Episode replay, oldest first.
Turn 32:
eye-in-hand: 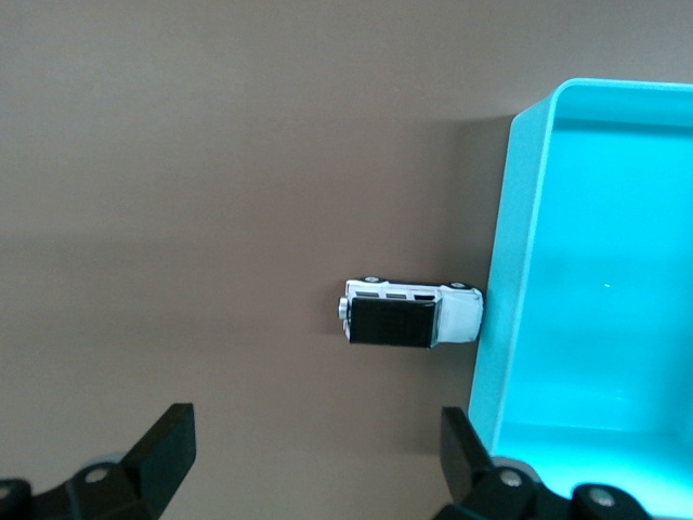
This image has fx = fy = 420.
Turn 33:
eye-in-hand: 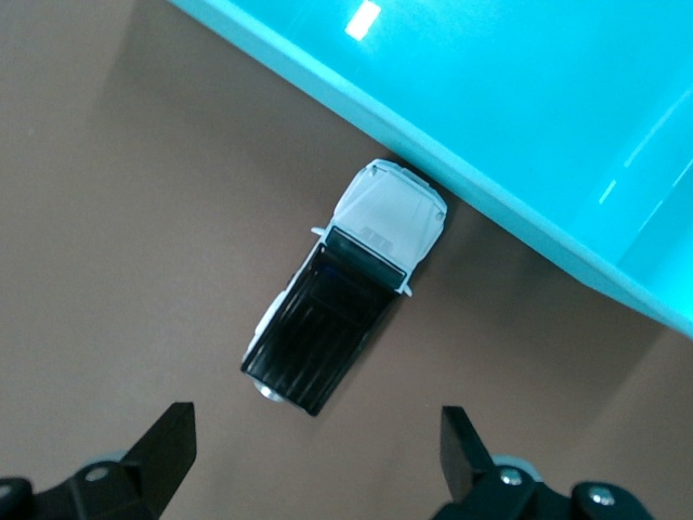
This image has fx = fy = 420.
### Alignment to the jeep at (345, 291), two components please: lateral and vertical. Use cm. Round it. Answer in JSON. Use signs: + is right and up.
{"right_cm": 1, "up_cm": 4}

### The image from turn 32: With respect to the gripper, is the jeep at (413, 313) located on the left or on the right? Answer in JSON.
{"answer": "right"}

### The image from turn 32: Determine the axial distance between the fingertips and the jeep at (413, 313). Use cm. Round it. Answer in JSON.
{"answer_cm": 19}

